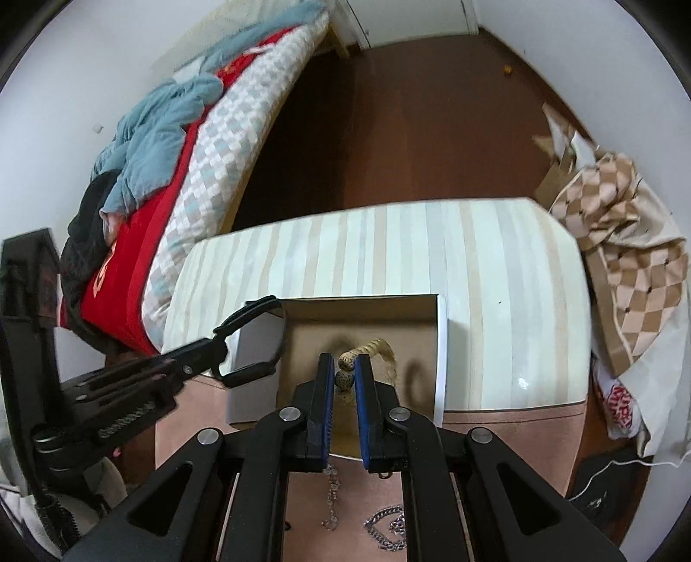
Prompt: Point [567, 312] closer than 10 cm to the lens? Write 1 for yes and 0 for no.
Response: 0

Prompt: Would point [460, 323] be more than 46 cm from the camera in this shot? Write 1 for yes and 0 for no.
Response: 0

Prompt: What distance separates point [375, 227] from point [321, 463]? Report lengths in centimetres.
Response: Best guess: 26.4 cm.

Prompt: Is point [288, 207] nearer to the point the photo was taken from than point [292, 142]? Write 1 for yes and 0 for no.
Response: 1

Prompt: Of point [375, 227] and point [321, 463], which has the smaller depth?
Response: Point [321, 463] is closer to the camera.

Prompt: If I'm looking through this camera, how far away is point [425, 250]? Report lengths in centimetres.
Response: About 26.1 cm from the camera.

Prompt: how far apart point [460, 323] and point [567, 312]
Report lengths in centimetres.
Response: It's about 11.0 cm.

